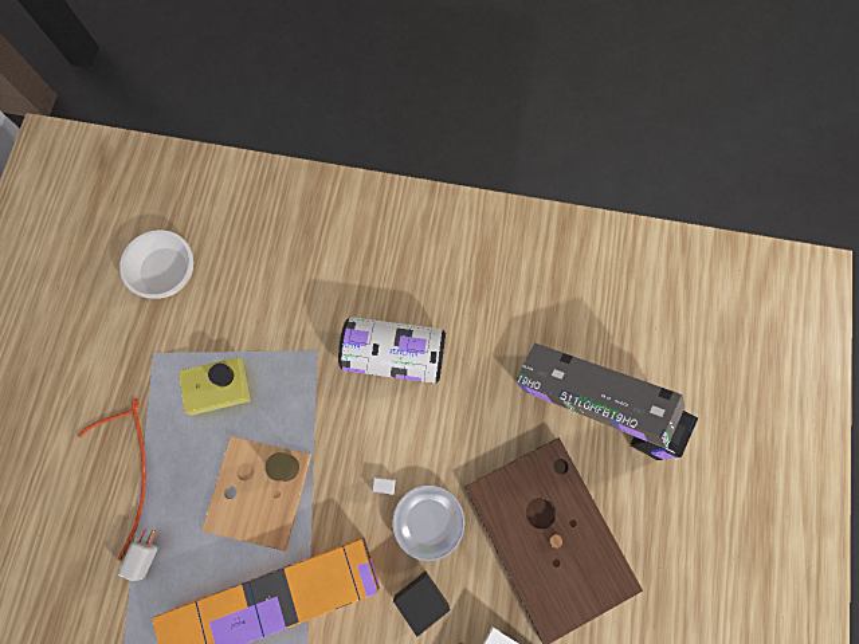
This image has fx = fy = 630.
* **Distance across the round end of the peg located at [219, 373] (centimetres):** 2.6 cm
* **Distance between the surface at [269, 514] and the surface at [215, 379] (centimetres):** 17.1 cm
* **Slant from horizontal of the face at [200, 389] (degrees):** 2°
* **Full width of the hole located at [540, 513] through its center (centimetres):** 3.5 cm
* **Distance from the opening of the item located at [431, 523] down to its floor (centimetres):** 1.7 cm
